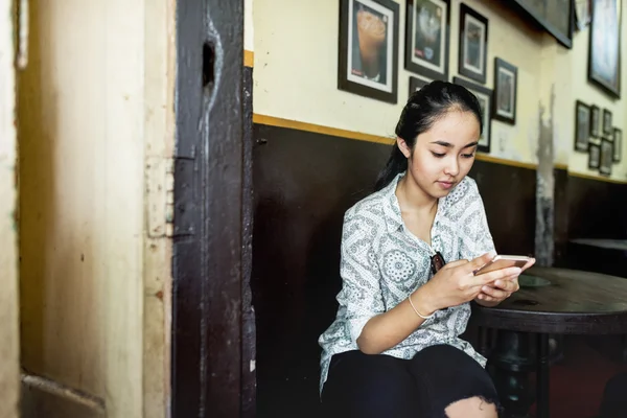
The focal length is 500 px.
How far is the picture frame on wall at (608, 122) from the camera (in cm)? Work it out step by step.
Opposite edges: (608, 109), (607, 135)
Physical size ≈ 27.5 cm
Size in pixels = √((608 − 607)² + (135 − 109)²) = 26 px
Depth = focal length × physical size / size in pixels = 500 × 27.5 / 26 = 528.8 cm
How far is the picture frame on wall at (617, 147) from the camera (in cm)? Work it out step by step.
Opposite edges: (618, 127), (617, 162)
Physical size ≈ 39.1 cm
Size in pixels = √((618 − 617)² + (162 − 127)²) = 35 px
Depth = focal length × physical size / size in pixels = 500 × 39.1 / 35 = 558.6 cm
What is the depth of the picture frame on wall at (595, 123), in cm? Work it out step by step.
Opposite edges: (596, 105), (595, 137)
Physical size ≈ 31.8 cm
Size in pixels = √((596 − 595)² + (137 − 105)²) = 32 px
Depth = focal length × physical size / size in pixels = 500 × 31.8 / 32 = 496.9 cm
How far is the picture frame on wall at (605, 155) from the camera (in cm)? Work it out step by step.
Opposite edges: (607, 140), (605, 175)
Physical size ≈ 37.0 cm
Size in pixels = √((607 − 605)² + (175 − 140)²) = 35 px
Depth = focal length × physical size / size in pixels = 500 × 37.0 / 35 = 528.6 cm
